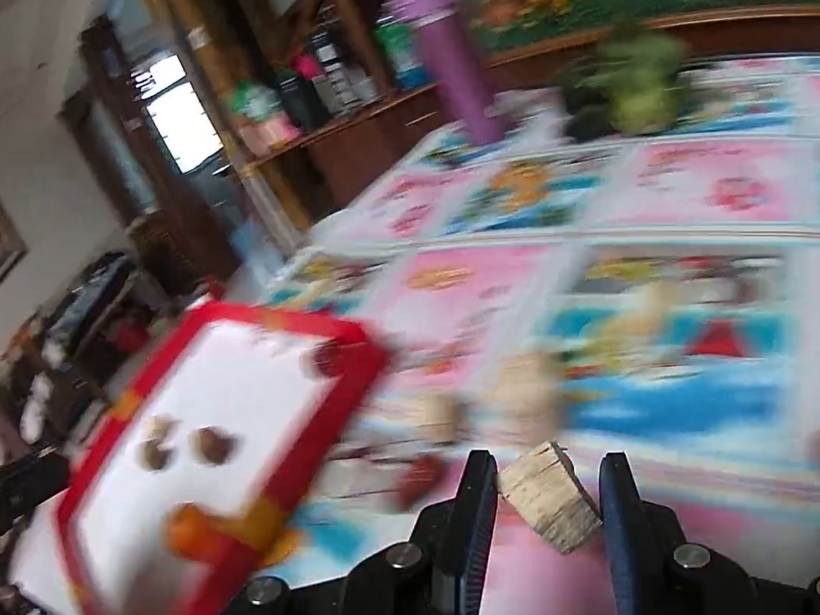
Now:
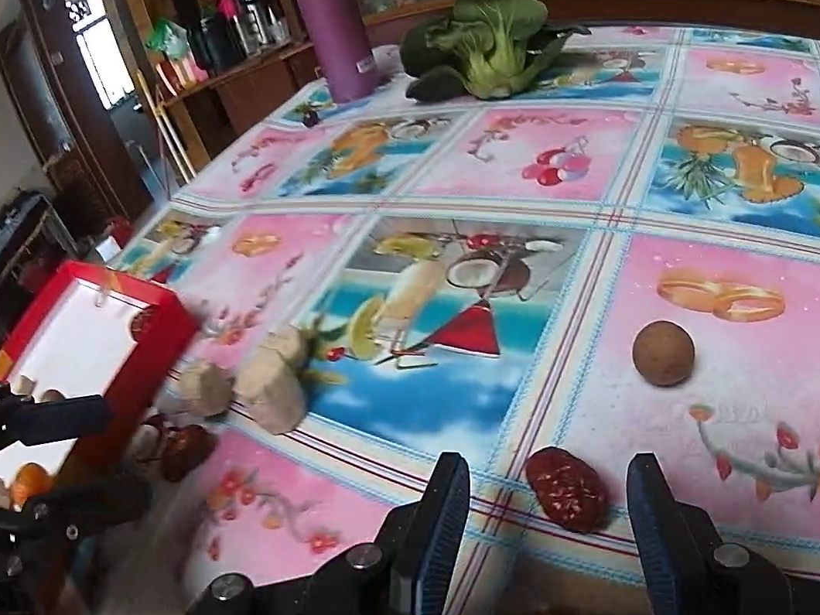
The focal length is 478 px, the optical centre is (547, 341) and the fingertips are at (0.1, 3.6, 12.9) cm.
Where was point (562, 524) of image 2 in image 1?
out of view
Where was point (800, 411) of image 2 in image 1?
out of view
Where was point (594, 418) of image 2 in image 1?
out of view
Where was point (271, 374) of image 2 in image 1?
[536, 391]
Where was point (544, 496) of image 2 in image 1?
out of view
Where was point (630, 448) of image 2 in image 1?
out of view
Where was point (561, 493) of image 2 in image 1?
out of view
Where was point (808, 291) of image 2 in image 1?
out of view
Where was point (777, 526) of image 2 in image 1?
out of view
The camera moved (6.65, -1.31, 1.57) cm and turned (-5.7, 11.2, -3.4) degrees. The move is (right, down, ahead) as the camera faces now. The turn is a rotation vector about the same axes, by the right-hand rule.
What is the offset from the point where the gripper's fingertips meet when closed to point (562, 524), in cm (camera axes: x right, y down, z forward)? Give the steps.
Match in image 1: out of view, so can't triangulate
Depth ≈ 12.8 cm
Right of the camera ≈ 0.4 cm
Down from the camera ≈ 5.2 cm
From the fingertips = (right, down, depth) - fingertips = (0.4, 5.2, 12.8) - (0.1, 3.6, 12.9) = (0.3, 1.6, -0.1) cm
Between the fingers? maybe
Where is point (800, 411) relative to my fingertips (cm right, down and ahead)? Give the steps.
Match in image 1: out of view, so can't triangulate
Depth ≈ 14.8 cm
Right of the camera ≈ 8.8 cm
Down from the camera ≈ 2.4 cm
From the fingertips = (right, down, depth) - fingertips = (8.8, 2.4, 14.8) - (0.1, 3.6, 12.9) = (8.7, -1.2, 1.9) cm
Between the fingers? no
